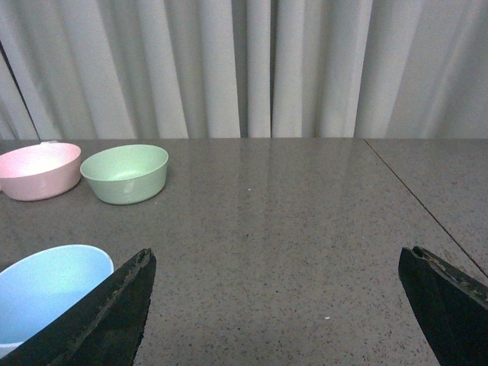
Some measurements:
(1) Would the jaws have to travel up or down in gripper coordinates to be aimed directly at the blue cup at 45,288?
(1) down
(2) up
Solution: 1
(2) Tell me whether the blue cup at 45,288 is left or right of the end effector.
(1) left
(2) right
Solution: 1
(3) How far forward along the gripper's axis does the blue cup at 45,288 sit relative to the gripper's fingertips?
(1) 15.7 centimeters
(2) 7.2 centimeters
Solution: 2
